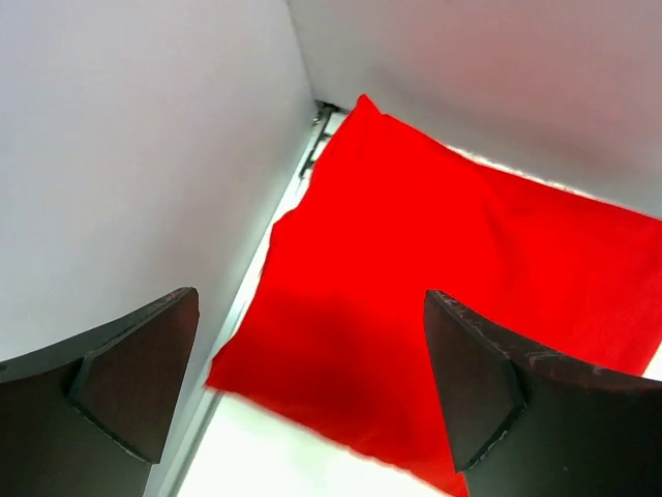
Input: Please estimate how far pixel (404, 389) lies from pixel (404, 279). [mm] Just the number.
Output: 76
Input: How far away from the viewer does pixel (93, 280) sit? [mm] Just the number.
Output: 194
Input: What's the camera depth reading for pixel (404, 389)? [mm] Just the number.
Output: 271
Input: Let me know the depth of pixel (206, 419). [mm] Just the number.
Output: 330
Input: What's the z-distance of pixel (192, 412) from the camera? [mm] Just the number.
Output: 333
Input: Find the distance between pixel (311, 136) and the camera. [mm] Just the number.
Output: 395
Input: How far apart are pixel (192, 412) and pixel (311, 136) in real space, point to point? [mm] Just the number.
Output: 270
